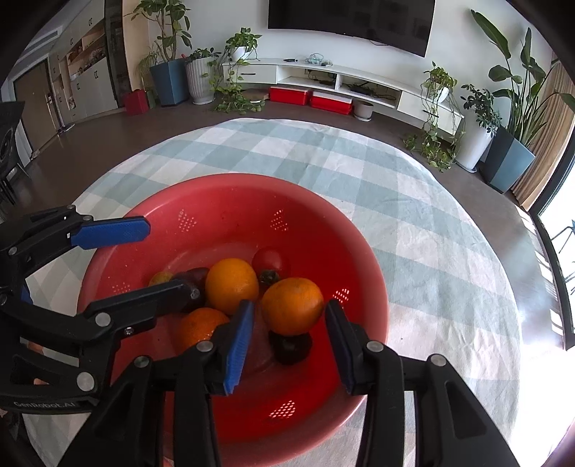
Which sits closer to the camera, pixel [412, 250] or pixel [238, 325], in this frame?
pixel [238, 325]
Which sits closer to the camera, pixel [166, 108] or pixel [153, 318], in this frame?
pixel [153, 318]
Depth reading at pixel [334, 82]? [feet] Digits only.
4.9
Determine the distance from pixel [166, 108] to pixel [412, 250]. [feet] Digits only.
8.6
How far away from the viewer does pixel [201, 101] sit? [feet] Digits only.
5.5
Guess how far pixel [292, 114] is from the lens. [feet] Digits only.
5.0
